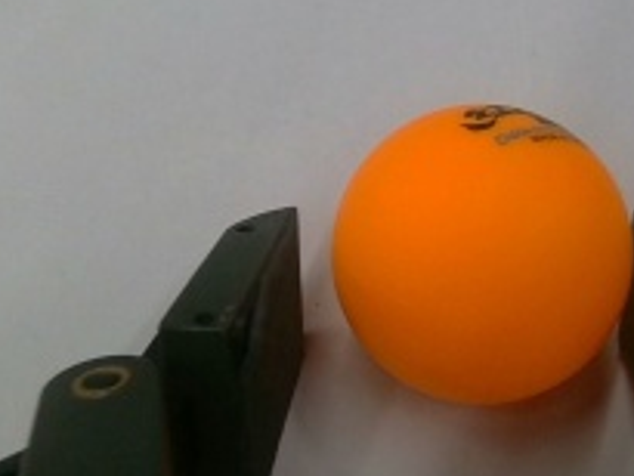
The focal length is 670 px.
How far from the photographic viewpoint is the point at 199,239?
120mm

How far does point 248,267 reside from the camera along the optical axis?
3.20 inches

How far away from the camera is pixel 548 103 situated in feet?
0.410

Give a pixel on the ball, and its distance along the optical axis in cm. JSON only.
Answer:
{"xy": [484, 255], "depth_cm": 6.4}

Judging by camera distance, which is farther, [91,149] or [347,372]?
[91,149]

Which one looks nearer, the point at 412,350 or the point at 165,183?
the point at 412,350

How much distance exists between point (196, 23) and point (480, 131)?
0.307ft

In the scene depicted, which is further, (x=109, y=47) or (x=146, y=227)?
(x=109, y=47)

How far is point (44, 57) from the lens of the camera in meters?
0.146

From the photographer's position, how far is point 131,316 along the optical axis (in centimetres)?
11.4

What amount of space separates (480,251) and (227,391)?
0.098 ft

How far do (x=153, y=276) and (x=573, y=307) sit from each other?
0.075 m

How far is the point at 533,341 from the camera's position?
6.5 cm

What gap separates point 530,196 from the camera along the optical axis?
65 mm

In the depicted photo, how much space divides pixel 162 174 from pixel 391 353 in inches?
2.76

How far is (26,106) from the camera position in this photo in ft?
0.458

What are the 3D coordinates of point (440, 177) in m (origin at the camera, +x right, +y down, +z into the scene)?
(0.013, -0.006, 0.068)

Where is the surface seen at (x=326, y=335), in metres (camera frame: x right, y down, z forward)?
(0.002, 0.016, 0.108)
